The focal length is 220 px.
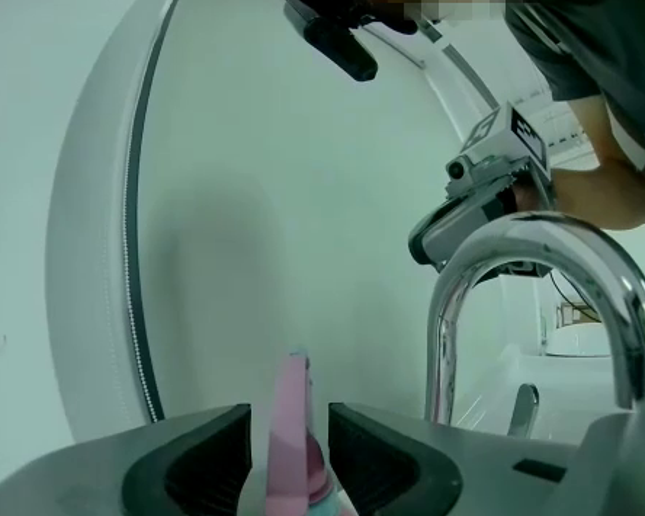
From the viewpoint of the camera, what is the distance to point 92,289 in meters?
0.184

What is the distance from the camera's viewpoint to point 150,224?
285 mm

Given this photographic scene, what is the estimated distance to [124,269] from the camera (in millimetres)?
231

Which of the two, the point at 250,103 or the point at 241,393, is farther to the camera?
the point at 250,103

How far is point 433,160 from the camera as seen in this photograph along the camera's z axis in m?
0.834

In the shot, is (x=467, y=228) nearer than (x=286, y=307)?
Yes

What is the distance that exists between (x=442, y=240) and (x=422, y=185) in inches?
25.35

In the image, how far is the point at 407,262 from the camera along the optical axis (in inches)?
22.77

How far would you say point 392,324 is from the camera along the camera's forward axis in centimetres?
50.0

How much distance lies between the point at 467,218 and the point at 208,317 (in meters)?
0.343

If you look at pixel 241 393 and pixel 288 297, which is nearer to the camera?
pixel 241 393

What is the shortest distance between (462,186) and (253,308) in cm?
33.2

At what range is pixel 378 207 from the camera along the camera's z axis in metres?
0.566

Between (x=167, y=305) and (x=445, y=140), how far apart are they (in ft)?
4.111

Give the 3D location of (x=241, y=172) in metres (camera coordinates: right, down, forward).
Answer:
(-0.146, -0.166, 0.391)

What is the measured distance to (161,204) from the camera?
0.302 metres

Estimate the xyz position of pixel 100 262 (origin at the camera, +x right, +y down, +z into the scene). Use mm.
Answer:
(-284, -8, 202)
